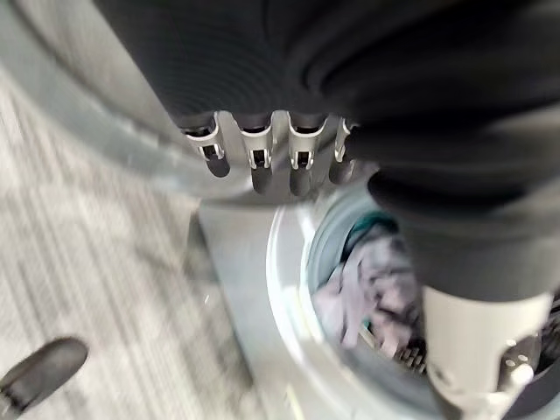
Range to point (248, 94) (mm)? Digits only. 80
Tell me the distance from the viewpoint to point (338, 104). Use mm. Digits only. 72
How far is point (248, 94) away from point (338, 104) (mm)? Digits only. 27
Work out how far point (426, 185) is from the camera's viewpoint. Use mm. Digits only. 65
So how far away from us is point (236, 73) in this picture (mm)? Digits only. 71
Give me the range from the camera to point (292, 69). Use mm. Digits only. 66
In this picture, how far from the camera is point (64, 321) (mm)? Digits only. 468
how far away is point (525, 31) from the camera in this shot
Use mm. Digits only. 36
